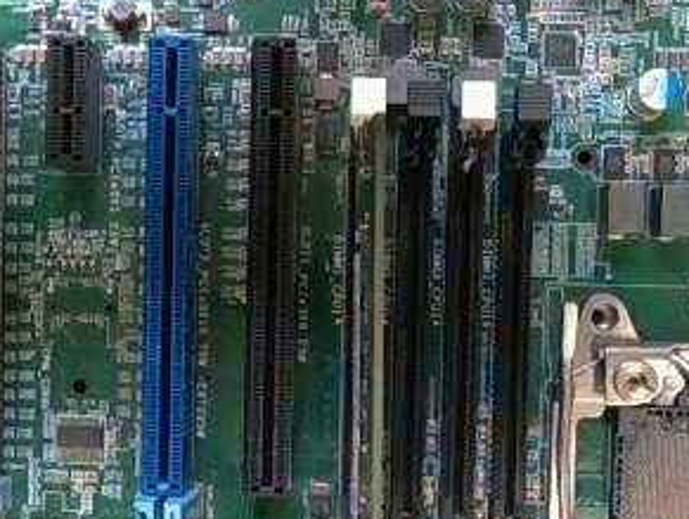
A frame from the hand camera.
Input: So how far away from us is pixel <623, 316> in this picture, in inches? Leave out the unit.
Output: 7.6
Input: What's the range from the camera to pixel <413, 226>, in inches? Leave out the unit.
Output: 7.5
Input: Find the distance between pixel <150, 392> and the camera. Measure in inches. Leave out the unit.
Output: 7.2
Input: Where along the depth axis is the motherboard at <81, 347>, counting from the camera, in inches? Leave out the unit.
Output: 7.5
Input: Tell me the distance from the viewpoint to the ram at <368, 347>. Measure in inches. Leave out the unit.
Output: 7.5
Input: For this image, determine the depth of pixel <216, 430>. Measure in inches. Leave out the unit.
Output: 7.5
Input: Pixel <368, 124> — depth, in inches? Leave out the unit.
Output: 7.1
